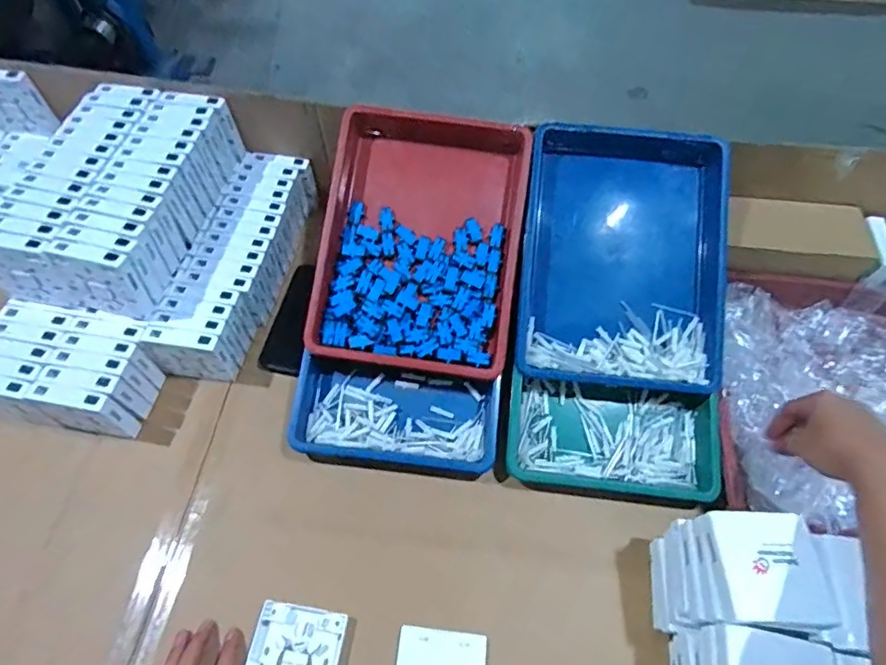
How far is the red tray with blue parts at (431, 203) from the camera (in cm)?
64.2
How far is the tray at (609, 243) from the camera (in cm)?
64.2
